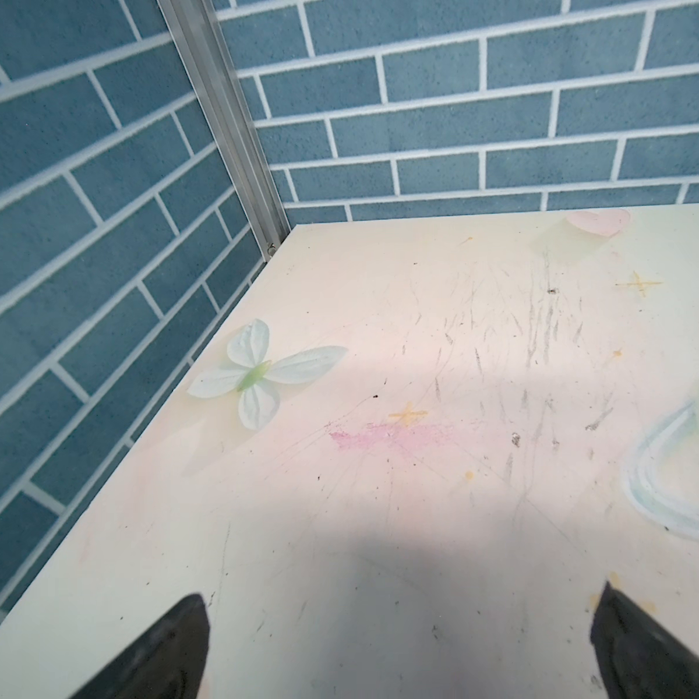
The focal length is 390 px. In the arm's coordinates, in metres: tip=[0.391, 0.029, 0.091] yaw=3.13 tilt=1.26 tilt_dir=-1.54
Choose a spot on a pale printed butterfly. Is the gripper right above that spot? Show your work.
Pale printed butterfly: at (256, 375)
Where the gripper would land: (430, 662)
Gap right in the picture ≈ -0.119 m
Gap up in the picture ≈ 0.164 m
Picture right, in the arm's axes = (cos(yaw), sin(yaw)) = (cos(3.13), sin(3.13)) = (-1.000, 0.012)
Picture up, in the arm's axes = (-sin(yaw), cos(yaw)) = (-0.012, -1.000)
Move = gap right × picture right + gap up × picture up = -0.119 × (-1.000, 0.012) + 0.164 × (-0.012, -1.000) = (0.117, -0.165) m
Target = tip + move = (0.391, 0.029) + (0.117, -0.165) = (0.508, -0.136) m
Length of the move = √(0.117² + (-0.165)²) = 0.202 m
Lined up (within 0.02 m)? 0.202 ≥ 0.02, so no
